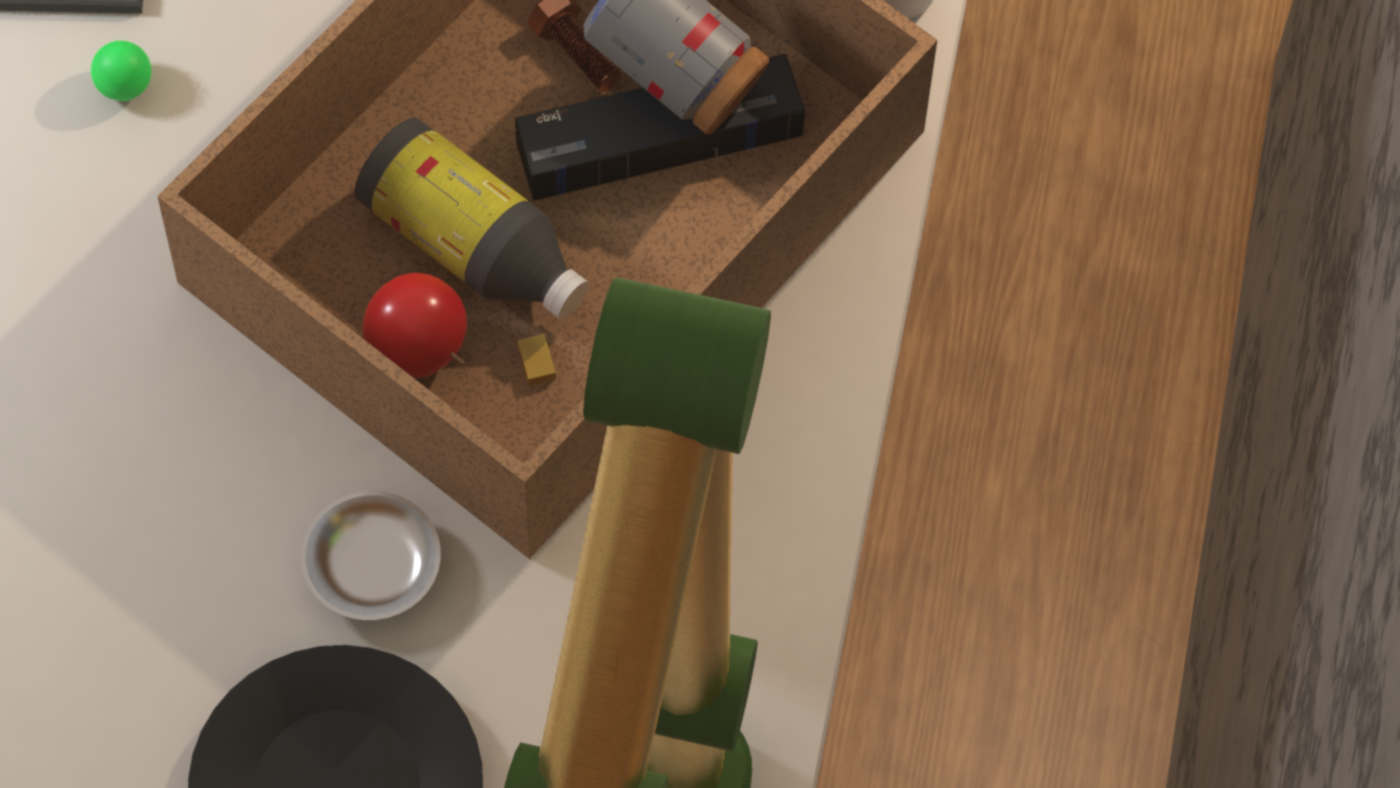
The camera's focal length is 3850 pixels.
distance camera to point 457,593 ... 240cm
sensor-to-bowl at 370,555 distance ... 241cm
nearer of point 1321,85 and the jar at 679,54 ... The jar at 679,54
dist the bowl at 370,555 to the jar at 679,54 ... 37cm
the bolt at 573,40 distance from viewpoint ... 254cm
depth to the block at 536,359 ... 246cm
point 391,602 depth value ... 239cm
